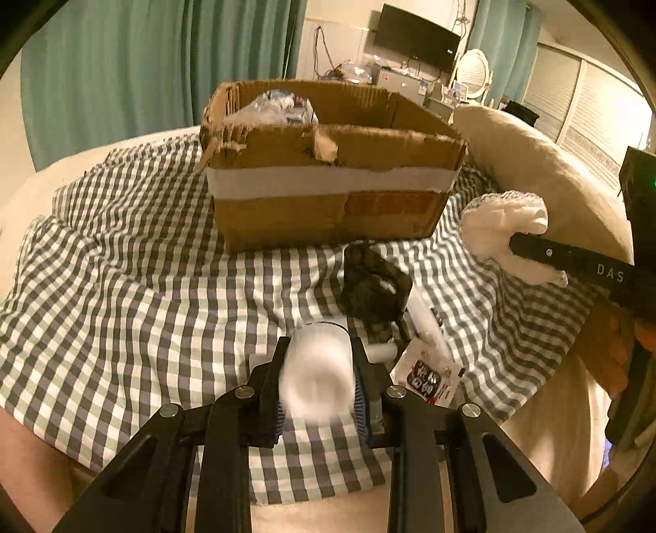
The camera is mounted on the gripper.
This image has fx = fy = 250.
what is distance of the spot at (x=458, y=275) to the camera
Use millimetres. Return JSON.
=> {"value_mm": 292}
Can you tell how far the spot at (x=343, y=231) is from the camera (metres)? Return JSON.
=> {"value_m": 0.267}
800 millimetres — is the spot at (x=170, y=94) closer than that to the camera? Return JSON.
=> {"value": false}
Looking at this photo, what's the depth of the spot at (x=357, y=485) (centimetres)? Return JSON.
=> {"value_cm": 13.8}
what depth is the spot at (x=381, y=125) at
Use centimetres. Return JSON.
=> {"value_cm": 37.4}
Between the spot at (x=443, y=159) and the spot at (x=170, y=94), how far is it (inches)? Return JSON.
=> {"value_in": 78.4}
